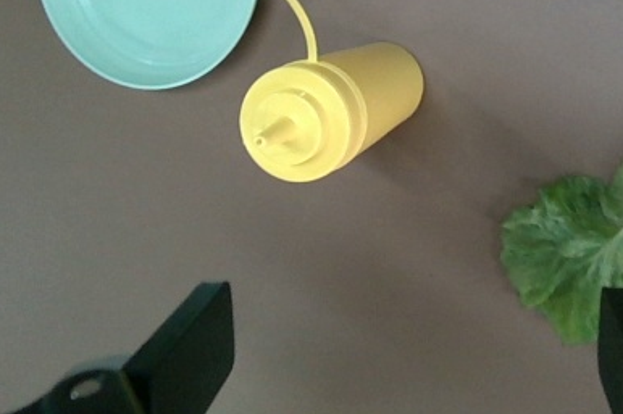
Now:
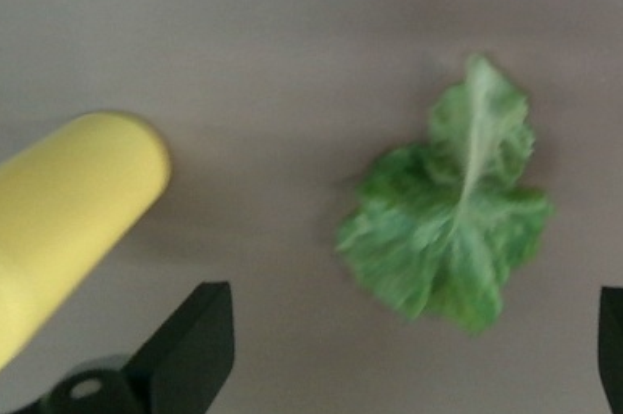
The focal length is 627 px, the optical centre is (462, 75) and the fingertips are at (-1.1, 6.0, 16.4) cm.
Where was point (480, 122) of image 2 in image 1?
out of view
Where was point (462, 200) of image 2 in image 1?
[616, 237]
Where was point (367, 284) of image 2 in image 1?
[507, 263]
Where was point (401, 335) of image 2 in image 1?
[509, 317]
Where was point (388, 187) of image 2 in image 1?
[563, 200]
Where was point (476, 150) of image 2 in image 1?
out of view
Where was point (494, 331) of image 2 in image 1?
[584, 350]
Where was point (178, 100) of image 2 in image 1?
[452, 61]
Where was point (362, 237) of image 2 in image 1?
[526, 226]
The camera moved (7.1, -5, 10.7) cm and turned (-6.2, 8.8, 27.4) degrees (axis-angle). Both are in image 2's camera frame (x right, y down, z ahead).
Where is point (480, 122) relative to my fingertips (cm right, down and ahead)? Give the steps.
Match in image 1: out of view, so can't triangulate
Estimated depth ≈ 33.9 cm
Right of the camera = (x - centre x) · depth / focal length = (480 - 462) · 33.9 / 627 = 1.0 cm
Down from the camera = (y - centre y) · depth / focal length = (122 - 75) · 33.9 / 627 = 2.5 cm
From the fingertips = (right, down, depth) - fingertips = (1.0, 2.5, 33.9) - (-1.1, 6.0, 16.4) = (2.1, -3.5, 17.5) cm
Between the fingers? no
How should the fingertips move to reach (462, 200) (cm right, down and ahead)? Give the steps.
Match in image 1: (616, 237)
Lens distortion: small
Corrected for the turn = (616, 237) rotated by (6.2, -8.8, -27.4) degrees = (557, 103)
Disparity in y = 103 - 200 = -97 px
Pixels from centre = 103 - 75 = 28 px
Depth = (focal length · move down - pixels from centre · move ahead) / disparity = (627 · (-5) - 28 · 10.7) / (-97) = (-3135 - 299.6) / (-97) = -3434.6 / (-97) = 35.4 cm
Right of the camera = (x - centre x) · depth / focal length = (462 - 462) · 35.4 / 627 = 0.0 cm
Down from the camera = (y - centre y) · depth / focal length = (200 - 75) · 35.4 / 627 = 7.1 cm
From the fingertips = (right, down, depth) - fingertips = (0.0, 7.1, 35.4) - (-1.1, 6.0, 16.4) = (1.1, 1.1, 19.0) cm
Between the fingers? no
